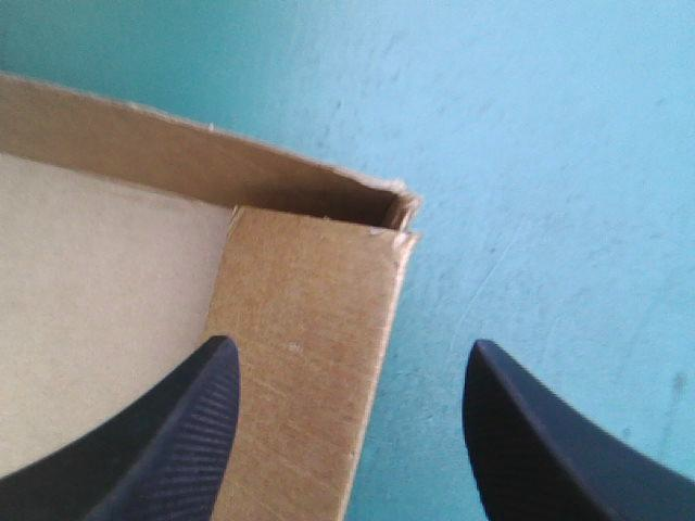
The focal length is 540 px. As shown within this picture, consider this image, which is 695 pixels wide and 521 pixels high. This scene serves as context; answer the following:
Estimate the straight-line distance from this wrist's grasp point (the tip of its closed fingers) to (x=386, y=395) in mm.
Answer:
166

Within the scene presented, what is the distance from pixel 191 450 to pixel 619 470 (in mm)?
65

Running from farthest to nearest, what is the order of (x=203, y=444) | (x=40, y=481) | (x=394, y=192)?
(x=394, y=192) > (x=203, y=444) > (x=40, y=481)

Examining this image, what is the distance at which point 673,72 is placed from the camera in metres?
0.287

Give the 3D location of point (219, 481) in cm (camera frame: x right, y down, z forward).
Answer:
(-2.5, 4.9, 10.9)

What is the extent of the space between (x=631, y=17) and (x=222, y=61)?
0.217 metres

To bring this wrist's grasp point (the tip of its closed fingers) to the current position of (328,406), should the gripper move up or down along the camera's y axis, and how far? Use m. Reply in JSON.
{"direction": "down", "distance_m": 0.027}

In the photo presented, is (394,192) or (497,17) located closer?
(394,192)

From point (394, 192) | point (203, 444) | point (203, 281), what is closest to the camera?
point (203, 444)

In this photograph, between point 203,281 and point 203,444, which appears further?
point 203,281

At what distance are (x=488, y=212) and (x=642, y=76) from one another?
0.109m

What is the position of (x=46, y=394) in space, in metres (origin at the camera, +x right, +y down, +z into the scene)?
(-0.150, 0.080, 0.271)

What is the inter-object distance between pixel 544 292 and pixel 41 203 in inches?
10.36

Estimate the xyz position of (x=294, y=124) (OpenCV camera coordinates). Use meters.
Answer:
(-0.027, -0.058, 0.281)

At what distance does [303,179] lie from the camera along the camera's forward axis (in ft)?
0.665

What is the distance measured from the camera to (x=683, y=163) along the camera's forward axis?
0.286m

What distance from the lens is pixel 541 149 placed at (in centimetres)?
28.5

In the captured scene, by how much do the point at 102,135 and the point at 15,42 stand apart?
0.373 feet

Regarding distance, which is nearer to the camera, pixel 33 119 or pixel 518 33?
pixel 33 119

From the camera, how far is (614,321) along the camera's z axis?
284mm

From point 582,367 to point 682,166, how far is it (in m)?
0.119

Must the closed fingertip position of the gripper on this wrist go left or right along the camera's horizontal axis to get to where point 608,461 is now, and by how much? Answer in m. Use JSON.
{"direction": "right", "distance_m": 0.034}

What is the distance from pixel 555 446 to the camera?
0.078 metres

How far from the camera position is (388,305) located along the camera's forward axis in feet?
0.584

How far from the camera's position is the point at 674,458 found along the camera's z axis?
11.08 inches

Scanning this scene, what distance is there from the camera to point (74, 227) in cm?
27.5

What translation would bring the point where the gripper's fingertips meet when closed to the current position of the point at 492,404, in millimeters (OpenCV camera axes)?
(26, 0, -21)
